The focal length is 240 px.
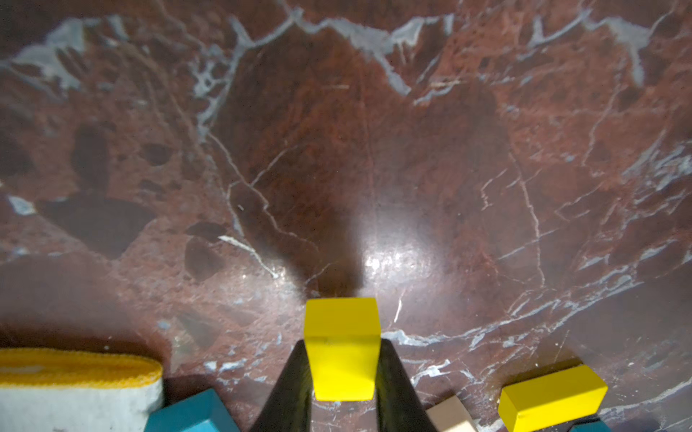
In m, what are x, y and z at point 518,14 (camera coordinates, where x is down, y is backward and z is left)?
(-0.057, -0.073, -0.053)

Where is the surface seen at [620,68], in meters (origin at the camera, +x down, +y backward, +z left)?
(-0.048, -0.084, -0.096)

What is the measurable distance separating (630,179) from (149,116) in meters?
0.184

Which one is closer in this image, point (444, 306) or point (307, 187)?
point (307, 187)

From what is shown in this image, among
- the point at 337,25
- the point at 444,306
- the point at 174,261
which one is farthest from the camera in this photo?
the point at 444,306

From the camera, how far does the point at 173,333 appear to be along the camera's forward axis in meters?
0.105

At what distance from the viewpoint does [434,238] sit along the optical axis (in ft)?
0.338

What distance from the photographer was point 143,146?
74 mm

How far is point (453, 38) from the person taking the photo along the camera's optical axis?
7.3 centimetres

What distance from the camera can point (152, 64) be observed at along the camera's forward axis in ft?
0.217

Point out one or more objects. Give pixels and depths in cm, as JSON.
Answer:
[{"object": "small yellow block", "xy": [341, 359], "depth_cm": 8.4}]

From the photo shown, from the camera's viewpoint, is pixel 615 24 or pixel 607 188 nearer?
pixel 615 24

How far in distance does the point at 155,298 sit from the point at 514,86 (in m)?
0.152

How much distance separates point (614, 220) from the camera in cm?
11.3

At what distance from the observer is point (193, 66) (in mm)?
67

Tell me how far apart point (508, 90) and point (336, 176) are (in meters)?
0.064

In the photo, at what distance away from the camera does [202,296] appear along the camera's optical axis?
3.91 inches

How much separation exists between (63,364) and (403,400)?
5.20 inches
